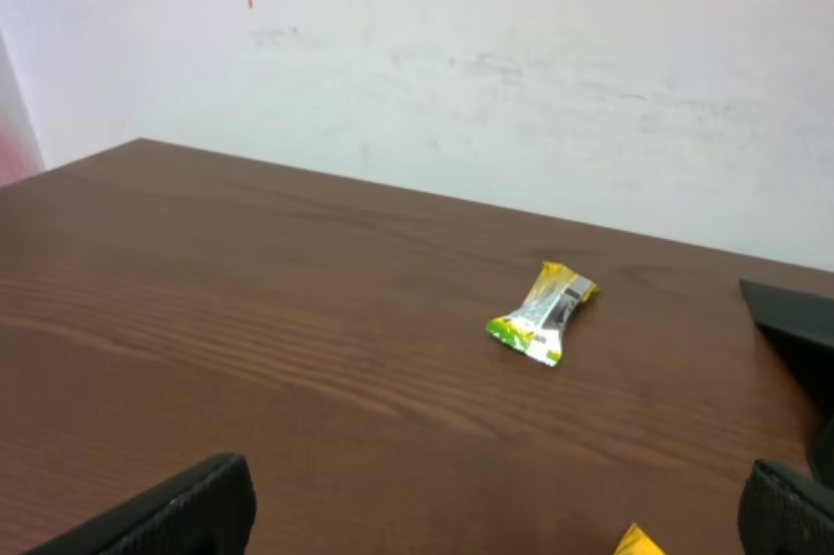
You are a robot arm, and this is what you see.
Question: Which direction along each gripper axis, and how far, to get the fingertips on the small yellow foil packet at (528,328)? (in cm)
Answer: right by 2.5; down by 12.2; forward by 27.2

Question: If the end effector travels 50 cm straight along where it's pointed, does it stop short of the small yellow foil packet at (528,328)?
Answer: No

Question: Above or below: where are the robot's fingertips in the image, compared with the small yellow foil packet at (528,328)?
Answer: Below

